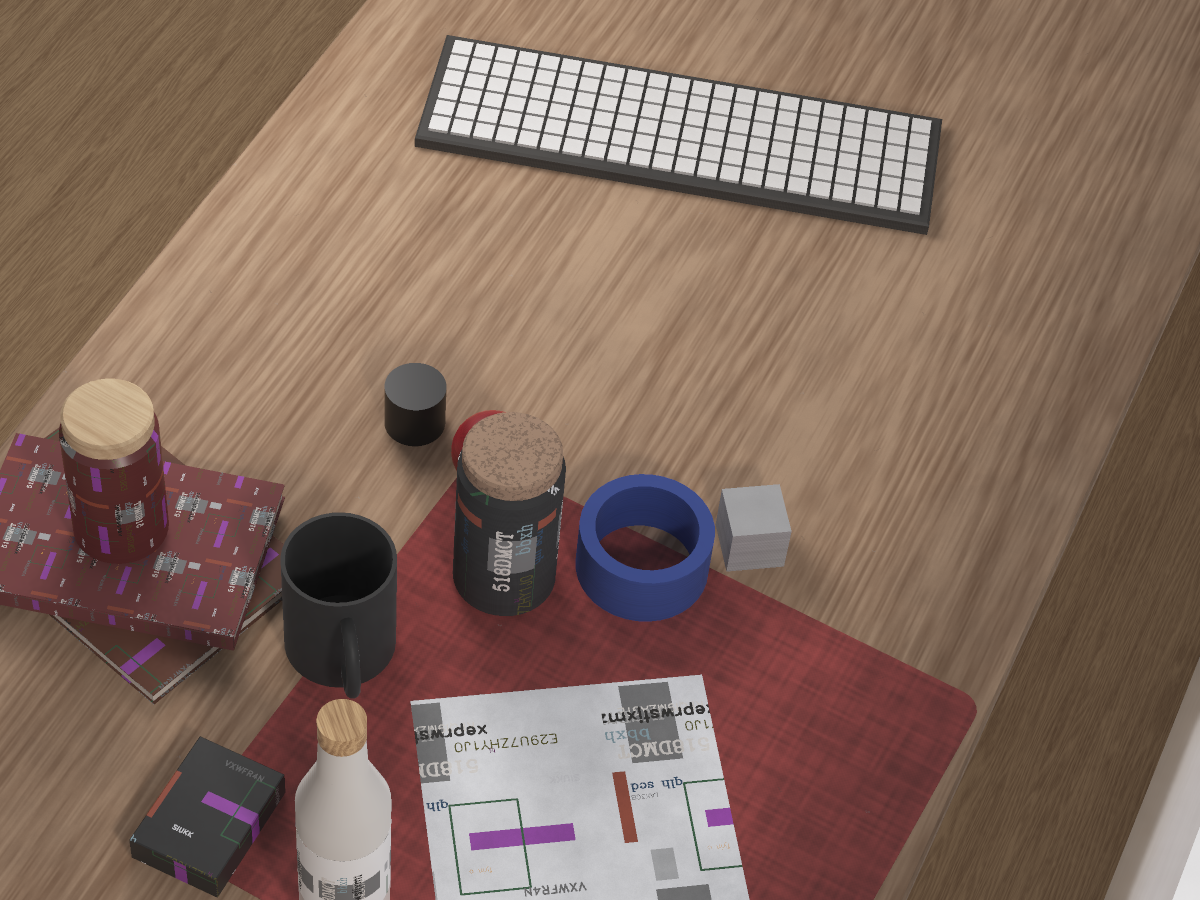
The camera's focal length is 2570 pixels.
Please estimate how far the cylinder seen at [415, 404] lies from the box seen at [207, 816].
approx. 37 cm
Distance of the jar seen at [508, 513] from the lens?
approx. 176 cm
Estimate the camera's range to the box seen at [207, 816].
approx. 171 cm
How far is the block seen at [753, 527] from me, looking through this camera?
approx. 188 cm
How distant is the block seen at [753, 527] from the jar seen at [508, 513]?
approx. 21 cm
what is the distance from camera to the spot at [939, 228] minus the distance to the spot at [233, 591]
approx. 31 cm
How far from the camera would you say the cylinder seen at [415, 404] is?
approx. 193 cm
